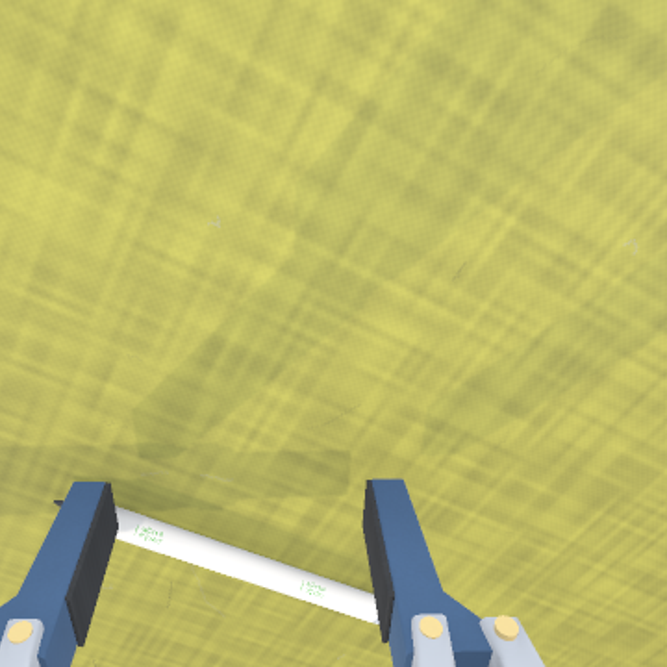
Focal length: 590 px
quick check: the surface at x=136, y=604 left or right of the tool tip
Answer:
left
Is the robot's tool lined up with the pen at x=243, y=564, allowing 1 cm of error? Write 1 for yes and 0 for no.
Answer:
0
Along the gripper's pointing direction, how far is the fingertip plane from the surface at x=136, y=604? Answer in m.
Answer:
0.012 m
